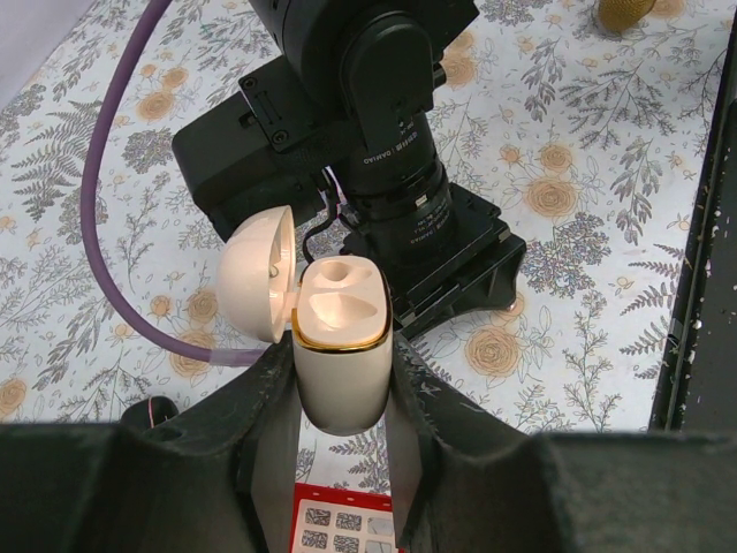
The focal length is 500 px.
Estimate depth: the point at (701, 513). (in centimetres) 3.1 centimetres
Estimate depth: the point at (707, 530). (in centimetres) 3.0 centimetres
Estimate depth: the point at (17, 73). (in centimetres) 56.9 centimetres
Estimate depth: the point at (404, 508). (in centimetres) 9.3 centimetres
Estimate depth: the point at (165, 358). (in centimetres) 39.9 centimetres
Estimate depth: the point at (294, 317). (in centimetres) 11.0 centimetres
